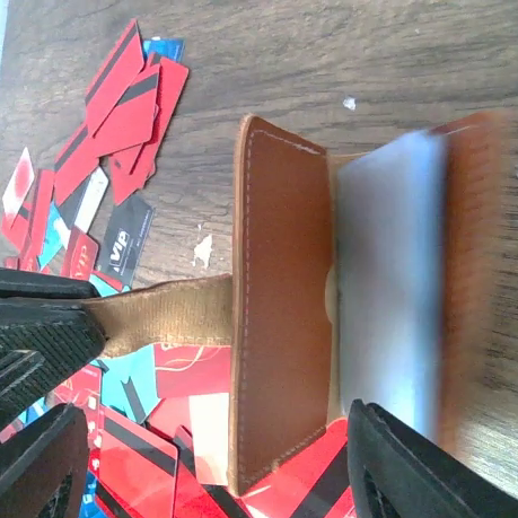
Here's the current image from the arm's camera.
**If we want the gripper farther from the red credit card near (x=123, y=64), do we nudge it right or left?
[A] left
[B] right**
B

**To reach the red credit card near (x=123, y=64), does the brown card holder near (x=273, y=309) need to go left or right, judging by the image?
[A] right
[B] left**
B

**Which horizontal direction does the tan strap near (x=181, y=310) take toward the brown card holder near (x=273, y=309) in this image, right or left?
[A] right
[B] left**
A

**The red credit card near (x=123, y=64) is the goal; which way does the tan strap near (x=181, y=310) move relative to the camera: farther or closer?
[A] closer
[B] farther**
B

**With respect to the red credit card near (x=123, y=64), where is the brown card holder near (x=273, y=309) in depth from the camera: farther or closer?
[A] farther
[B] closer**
B

